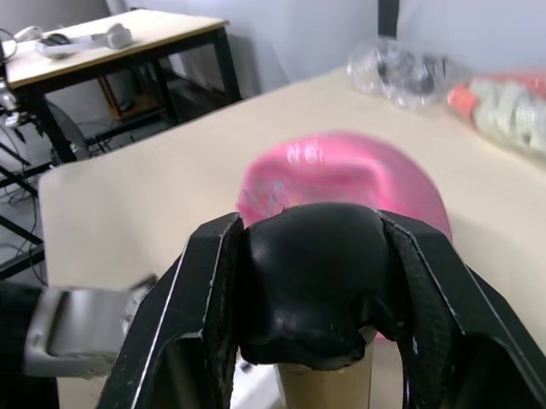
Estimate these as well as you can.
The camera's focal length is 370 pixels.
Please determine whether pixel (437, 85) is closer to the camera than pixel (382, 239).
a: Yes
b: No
b
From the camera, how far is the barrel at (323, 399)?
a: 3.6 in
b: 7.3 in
a
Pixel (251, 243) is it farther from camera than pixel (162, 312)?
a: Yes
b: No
a
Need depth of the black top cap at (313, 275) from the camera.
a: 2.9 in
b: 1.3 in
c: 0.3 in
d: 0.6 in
a
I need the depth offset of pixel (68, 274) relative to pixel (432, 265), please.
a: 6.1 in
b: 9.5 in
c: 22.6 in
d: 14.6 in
d
